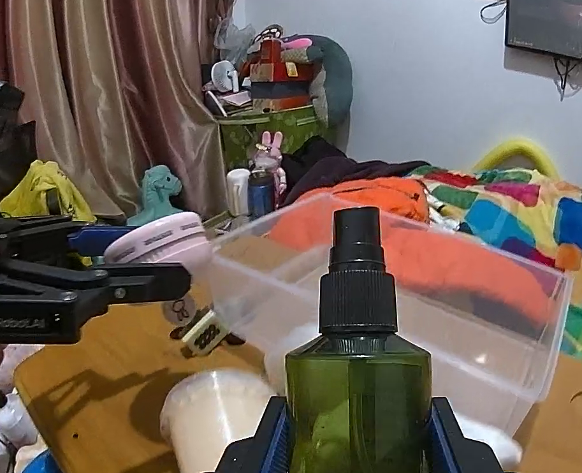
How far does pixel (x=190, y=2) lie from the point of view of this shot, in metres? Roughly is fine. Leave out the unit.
1.82

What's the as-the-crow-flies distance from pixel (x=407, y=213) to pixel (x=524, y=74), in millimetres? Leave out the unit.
1344

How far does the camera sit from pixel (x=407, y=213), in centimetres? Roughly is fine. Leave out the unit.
51

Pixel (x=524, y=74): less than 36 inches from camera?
no

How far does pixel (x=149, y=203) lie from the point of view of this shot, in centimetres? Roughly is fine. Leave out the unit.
191

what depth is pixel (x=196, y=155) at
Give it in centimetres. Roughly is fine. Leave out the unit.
203

